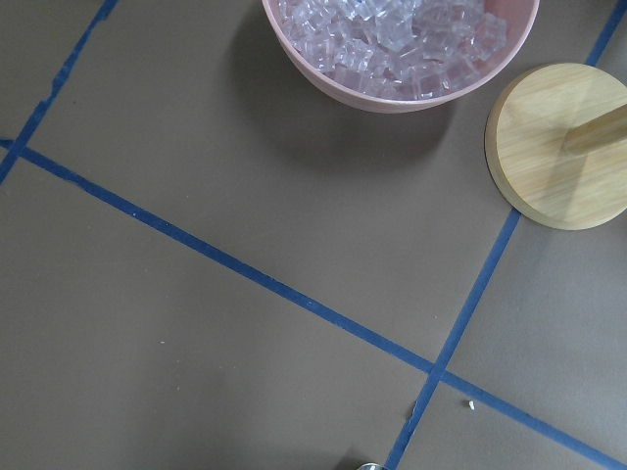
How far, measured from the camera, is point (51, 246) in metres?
0.371

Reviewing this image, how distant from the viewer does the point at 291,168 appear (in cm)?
39.0

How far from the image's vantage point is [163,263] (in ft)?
1.234

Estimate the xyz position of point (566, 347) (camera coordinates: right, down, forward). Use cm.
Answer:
(21.9, 9.9, 39.3)

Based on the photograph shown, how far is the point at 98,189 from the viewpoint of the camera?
1.238ft

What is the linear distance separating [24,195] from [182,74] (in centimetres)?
16.5

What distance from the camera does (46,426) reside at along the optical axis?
359 mm

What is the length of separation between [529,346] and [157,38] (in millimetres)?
418

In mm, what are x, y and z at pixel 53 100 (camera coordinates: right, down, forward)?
(-220, -112, 381)

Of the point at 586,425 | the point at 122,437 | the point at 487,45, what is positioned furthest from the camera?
the point at 586,425

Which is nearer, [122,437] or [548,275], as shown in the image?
[122,437]

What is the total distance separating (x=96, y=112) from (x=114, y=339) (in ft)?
0.626

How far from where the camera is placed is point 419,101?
0.311 m

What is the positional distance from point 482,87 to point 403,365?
257mm

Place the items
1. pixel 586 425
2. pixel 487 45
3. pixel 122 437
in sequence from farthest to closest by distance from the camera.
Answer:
1. pixel 586 425
2. pixel 122 437
3. pixel 487 45

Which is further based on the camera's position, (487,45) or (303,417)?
(303,417)

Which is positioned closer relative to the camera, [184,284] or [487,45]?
[487,45]

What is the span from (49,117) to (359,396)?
349 mm

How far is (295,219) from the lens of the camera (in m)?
0.387

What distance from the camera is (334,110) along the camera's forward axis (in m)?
0.398

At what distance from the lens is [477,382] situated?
385mm

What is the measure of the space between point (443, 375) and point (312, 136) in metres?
0.233

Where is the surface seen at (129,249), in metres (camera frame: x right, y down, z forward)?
(-0.153, 0.013, 0.375)
